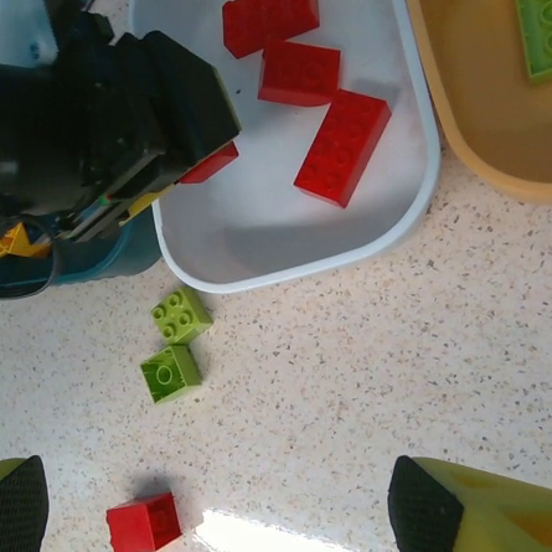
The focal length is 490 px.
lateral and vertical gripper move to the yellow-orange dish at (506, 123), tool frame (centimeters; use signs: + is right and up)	[16, 4]
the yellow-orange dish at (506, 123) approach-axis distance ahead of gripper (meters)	0.21
